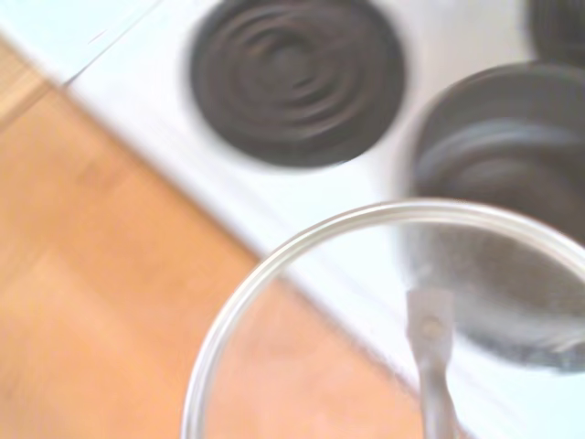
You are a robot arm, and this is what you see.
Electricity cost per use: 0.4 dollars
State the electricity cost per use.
The electricity cost per use is 0.4 dollars.
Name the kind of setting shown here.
A kitchen, at a stovetop
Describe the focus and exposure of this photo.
Blurry and overexposed
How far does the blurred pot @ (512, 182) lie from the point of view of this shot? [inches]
The blurred pot @ (512, 182) sits about 15.6in away.
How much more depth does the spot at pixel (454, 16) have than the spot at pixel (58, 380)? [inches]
Looks like 3.3in.
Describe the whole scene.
A clear, round lid with a metal rim and a handle is in the foreground, seen from above. Behind it is a white stovetop with dark coil burners and a dark pot on the right. An orange-brown wooden surface fills the lower left.
